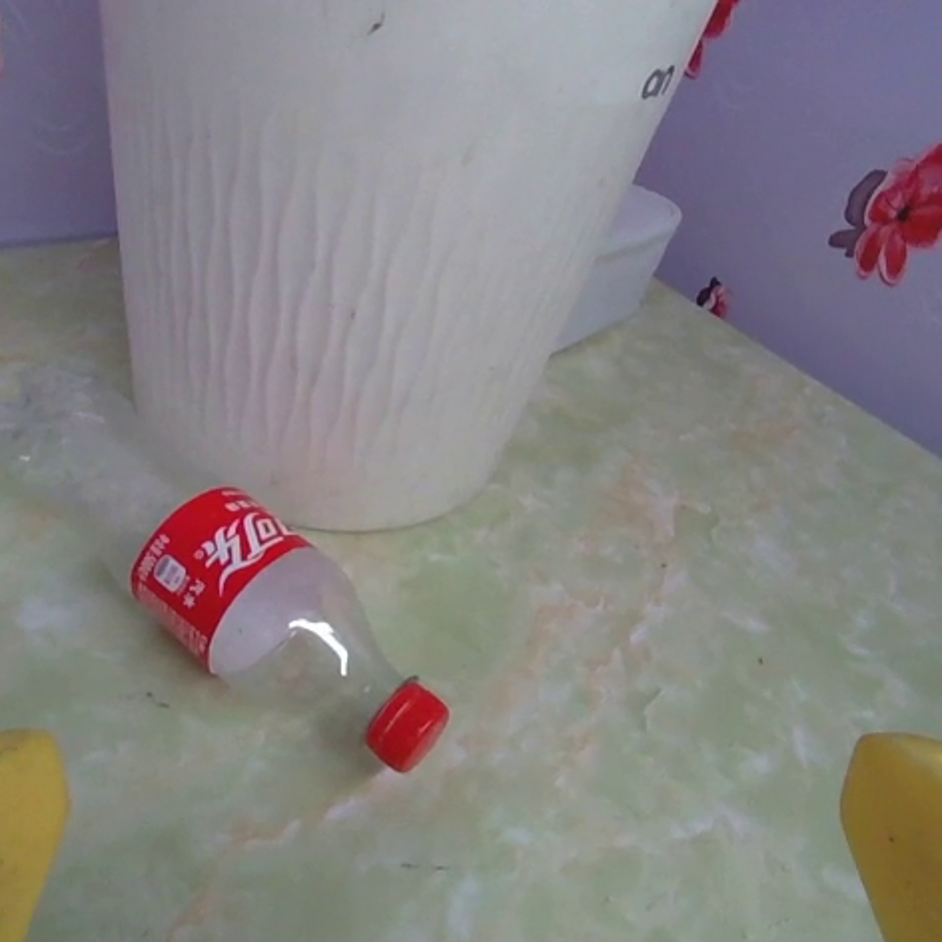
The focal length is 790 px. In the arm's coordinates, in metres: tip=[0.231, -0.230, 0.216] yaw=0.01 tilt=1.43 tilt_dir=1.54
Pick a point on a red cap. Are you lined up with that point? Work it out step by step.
Red cap: at (408, 723)
Where the gripper would land if lowered straight down: below the picture
Gap right in the picture ≈ 0.021 m
Gap up in the picture ≈ 0.109 m
Picture right, in the arm's axes = (cos(yaw), sin(yaw)) = (cos(0.01), sin(0.01)) = (1.000, 0.010)
Picture up, in the arm's axes = (-sin(yaw), cos(yaw)) = (-0.010, 1.000)
Move = gap right * picture right + gap up * picture up = 0.021 * (1.000, 0.010) + 0.109 * (-0.010, 1.000) = (0.020, 0.109) m
Goal = tip + move = (0.231, -0.230) + (0.020, 0.109) = (0.251, -0.121) m
Length of the move = sqrt(0.020^2 + 0.109^2) = 0.111 m
Lined up (within 0.02 m)? 0.111 >= 0.02, so no
